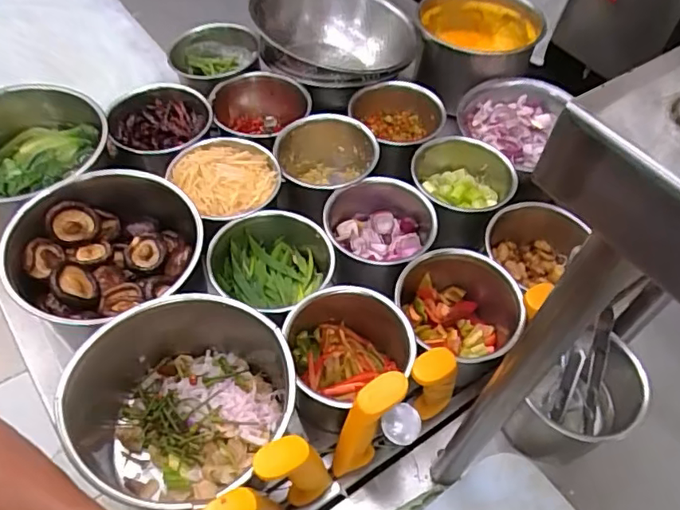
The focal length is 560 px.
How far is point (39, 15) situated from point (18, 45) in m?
0.072

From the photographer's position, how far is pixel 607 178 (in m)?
0.192

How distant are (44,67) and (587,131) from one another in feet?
2.915

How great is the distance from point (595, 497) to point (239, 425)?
33.7 cm

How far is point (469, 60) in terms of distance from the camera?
74.9 cm

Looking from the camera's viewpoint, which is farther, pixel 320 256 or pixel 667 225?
pixel 320 256

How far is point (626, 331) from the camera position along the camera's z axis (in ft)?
1.788

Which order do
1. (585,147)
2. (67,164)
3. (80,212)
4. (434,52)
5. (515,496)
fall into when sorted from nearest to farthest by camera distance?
(585,147) → (515,496) → (80,212) → (67,164) → (434,52)

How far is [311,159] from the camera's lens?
71.2 centimetres

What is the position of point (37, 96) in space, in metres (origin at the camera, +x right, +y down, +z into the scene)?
(-0.358, -0.187, 0.673)

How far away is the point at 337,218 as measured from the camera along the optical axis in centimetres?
65.1

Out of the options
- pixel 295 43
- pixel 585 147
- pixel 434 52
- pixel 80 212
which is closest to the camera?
pixel 585 147

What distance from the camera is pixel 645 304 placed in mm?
524

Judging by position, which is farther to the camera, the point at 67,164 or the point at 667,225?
the point at 67,164

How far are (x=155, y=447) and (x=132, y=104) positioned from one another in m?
0.434

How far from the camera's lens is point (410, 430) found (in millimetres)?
443

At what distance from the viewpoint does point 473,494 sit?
0.479 metres

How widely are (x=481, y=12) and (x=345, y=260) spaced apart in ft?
1.583

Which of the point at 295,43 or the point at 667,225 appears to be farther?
the point at 295,43

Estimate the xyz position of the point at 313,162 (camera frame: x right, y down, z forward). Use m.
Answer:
(-0.033, -0.118, 0.715)

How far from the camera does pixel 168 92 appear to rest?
0.721 meters

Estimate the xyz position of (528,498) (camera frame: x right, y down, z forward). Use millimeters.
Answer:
(166, 215, 478)

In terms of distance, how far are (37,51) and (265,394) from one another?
27.02 inches
